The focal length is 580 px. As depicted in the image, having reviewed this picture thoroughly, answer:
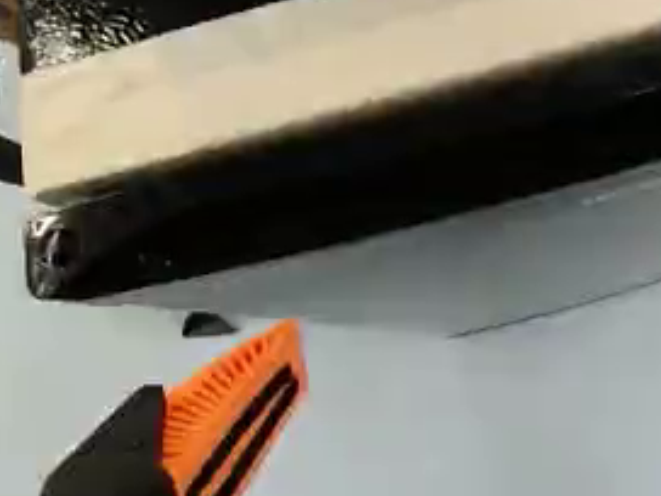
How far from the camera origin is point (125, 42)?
0.252 metres

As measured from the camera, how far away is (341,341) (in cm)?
103.2

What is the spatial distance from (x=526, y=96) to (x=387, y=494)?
2.892 feet

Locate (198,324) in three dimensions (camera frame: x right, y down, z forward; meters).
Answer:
(-0.209, 0.128, 1.130)

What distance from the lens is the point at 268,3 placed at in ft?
0.767

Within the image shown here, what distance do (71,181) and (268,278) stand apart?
78 millimetres

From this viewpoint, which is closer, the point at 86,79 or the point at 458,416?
the point at 86,79

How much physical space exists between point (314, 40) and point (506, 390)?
0.808 meters

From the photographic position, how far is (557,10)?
19.1 centimetres

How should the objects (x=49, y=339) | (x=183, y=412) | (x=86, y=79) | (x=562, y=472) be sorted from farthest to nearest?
(x=49, y=339) > (x=562, y=472) > (x=86, y=79) > (x=183, y=412)

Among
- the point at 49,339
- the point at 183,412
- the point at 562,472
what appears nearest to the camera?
the point at 183,412

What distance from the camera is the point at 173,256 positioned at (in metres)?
0.242

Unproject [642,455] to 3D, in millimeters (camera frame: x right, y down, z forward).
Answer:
(467, 328, 821)

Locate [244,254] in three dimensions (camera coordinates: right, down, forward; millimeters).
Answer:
(-29, 2, 238)

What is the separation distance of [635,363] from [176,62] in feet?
2.763

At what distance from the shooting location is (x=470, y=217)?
222 millimetres

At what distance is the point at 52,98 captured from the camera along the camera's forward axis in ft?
0.838

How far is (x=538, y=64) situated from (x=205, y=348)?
0.989 metres

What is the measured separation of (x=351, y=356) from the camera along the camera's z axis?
1020mm

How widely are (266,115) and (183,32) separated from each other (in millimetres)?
50

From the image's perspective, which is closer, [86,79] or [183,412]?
[183,412]

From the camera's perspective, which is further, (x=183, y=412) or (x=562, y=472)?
(x=562, y=472)

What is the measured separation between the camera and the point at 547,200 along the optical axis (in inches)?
8.65
